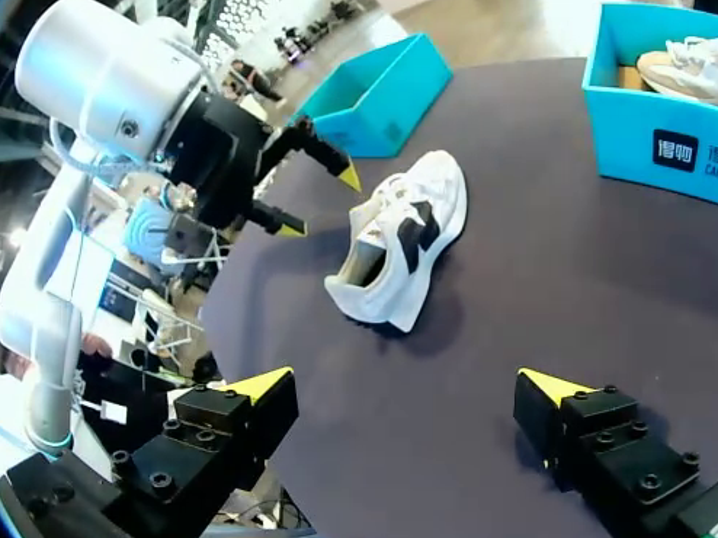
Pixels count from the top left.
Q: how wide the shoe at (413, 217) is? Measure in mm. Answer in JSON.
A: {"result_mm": 129}
